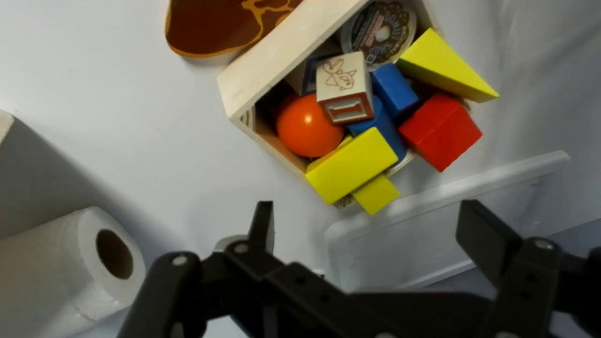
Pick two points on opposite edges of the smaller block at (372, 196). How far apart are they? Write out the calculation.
Actual size ≈ 2.8 cm
Edge pixels: (361, 205), (391, 182)
Apparent size = √((391 - 361)² + (205 - 182)²) = 38 px
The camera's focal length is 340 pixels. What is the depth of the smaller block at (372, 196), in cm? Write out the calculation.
Distance from the camera = focal length · actual size / apparent size = 340 · 2.8 / 38 = 25.1 cm
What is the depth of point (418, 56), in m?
0.21
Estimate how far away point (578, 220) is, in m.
0.57
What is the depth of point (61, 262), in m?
0.23
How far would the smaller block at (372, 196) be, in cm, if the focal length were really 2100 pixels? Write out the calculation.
Distance from the camera = focal length · actual size / apparent size = 2100 · 2.8 / 38 = 154.7 cm
